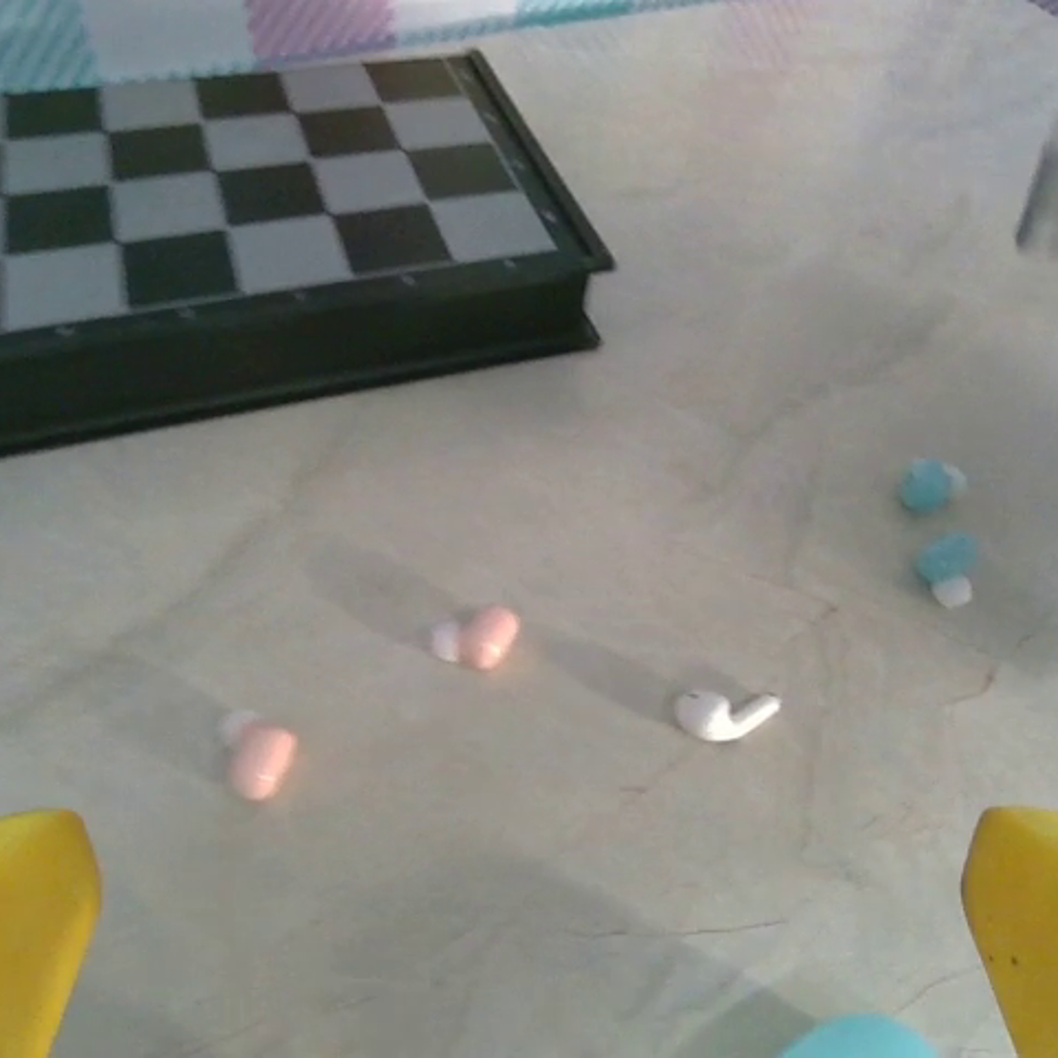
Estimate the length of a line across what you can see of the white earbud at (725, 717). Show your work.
True size ~ 2.9 cm
Opposite edges: (674, 714), (767, 720)
Size in the image = sqrt((767 - 674)**2 + (720 - 714)**2) = 93 px
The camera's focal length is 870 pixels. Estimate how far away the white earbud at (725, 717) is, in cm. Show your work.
Distance from the camera = focal length * true size / size in the image = 870 * 2.9 / 93 = 27.1 cm
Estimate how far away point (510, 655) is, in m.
0.276
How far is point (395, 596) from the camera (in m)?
0.286
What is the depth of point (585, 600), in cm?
29.0
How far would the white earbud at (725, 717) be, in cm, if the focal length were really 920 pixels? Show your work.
Distance from the camera = focal length * true size / size in the image = 920 * 2.9 / 93 = 28.7 cm
